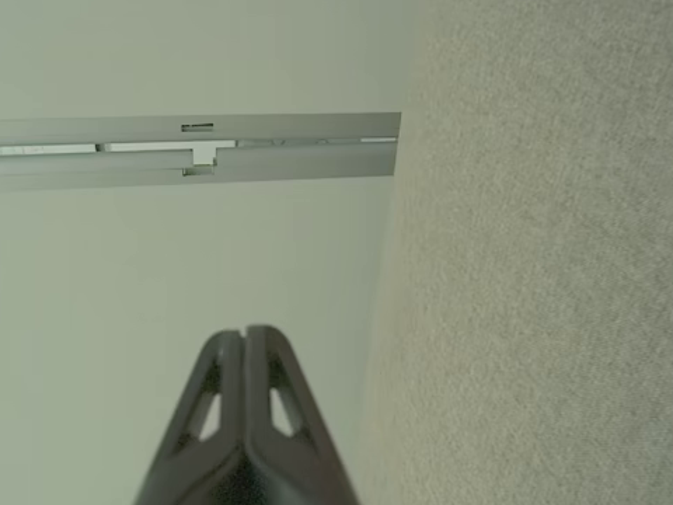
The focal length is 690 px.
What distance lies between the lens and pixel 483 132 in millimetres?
304

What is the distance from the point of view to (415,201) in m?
0.395

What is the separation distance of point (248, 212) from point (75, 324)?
0.245 meters

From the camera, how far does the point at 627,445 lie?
215 millimetres

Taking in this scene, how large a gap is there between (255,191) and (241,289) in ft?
0.412

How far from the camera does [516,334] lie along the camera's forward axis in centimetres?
27.6

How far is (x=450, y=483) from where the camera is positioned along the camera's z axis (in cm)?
34.1

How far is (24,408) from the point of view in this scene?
2.651ft

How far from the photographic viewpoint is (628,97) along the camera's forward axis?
21.4cm

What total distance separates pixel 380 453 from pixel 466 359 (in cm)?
17.2

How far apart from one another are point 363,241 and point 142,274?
0.263m

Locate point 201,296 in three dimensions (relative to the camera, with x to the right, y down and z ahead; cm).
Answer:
(-16.0, 5.3, 81.1)

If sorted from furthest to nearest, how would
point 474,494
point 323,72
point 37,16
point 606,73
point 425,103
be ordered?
point 323,72
point 37,16
point 425,103
point 474,494
point 606,73

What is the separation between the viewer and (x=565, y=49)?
0.243m

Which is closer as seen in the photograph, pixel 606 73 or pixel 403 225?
pixel 606 73

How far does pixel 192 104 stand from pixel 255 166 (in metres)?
0.095

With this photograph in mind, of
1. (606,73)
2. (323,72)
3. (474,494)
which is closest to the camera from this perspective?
(606,73)

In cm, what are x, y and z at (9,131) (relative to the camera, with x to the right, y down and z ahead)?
(-32.9, -12.4, 66.4)

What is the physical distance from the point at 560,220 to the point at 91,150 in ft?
1.868

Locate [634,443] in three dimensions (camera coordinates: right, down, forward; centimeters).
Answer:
(8.5, 5.6, 21.3)

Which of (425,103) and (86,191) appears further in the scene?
(86,191)

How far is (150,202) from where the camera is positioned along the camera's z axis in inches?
29.12

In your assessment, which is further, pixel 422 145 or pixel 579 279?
pixel 422 145
